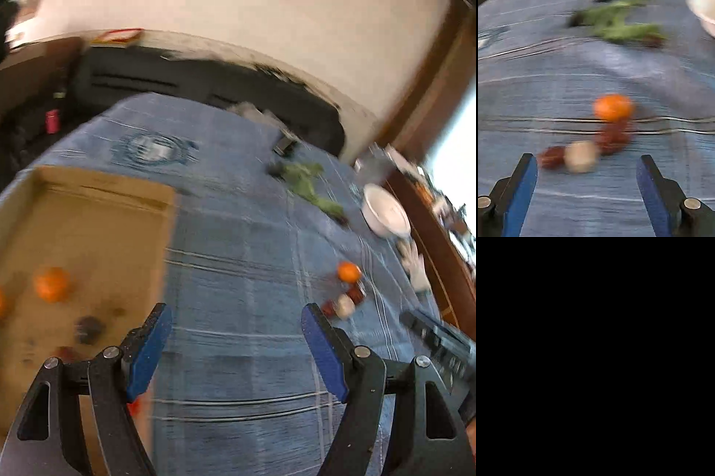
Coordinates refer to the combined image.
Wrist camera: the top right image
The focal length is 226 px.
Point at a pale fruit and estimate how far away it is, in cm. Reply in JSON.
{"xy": [580, 156], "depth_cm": 20.7}
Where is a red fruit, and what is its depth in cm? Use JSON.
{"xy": [613, 135], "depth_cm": 21.4}
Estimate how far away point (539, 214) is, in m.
0.19
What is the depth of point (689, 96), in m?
0.24
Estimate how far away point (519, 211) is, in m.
0.08
